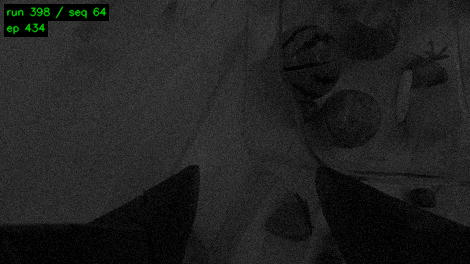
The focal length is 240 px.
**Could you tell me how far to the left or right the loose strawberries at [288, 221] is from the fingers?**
Right 32 millimeters

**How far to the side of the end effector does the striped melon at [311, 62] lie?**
Right 46 millimeters

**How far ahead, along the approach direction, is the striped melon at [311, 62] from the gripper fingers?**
93 millimeters

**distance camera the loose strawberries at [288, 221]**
195 millimeters

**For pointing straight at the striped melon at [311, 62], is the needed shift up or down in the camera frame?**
Up

